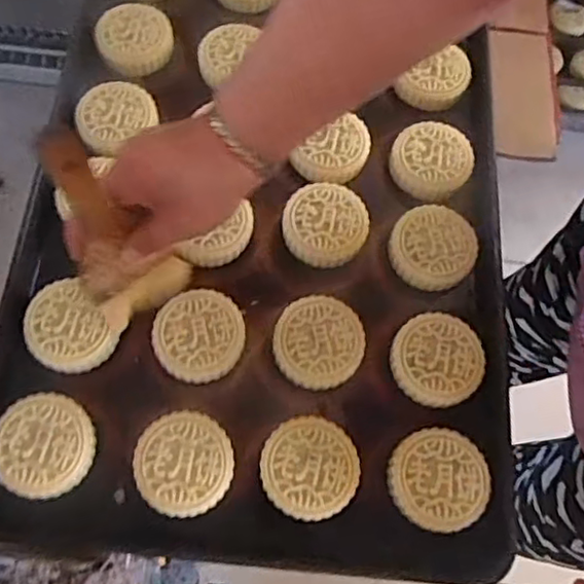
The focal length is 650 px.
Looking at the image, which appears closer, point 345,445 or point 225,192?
point 225,192

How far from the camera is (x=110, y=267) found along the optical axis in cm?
45.3

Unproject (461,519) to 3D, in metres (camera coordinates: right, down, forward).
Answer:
(0.120, 0.162, 0.480)

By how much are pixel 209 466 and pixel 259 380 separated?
0.290ft

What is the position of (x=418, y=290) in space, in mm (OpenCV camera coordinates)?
(107, -2, 553)

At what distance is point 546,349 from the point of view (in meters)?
0.806

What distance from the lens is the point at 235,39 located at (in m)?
0.602

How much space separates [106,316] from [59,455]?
0.353 feet

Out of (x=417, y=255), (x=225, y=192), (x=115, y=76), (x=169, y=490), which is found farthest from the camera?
(x=115, y=76)

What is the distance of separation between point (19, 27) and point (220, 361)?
1.355 feet

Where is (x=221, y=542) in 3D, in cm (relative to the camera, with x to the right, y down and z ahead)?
(-5.0, 17.6, 46.6)

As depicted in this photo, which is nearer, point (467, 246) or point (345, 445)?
point (345, 445)

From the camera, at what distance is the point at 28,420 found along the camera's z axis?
0.476 metres

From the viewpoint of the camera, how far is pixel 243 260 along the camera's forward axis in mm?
553

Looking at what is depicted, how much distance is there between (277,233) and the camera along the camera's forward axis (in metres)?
0.559

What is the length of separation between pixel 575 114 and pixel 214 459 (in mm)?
1127

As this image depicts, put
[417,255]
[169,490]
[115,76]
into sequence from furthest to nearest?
[115,76]
[417,255]
[169,490]

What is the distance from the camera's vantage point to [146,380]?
1.691 ft

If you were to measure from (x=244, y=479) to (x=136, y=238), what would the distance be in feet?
0.663

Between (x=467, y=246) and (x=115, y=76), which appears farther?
(x=115, y=76)

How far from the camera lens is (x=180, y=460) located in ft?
1.570

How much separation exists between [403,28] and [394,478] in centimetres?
31.6

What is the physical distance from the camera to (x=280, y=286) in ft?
1.821
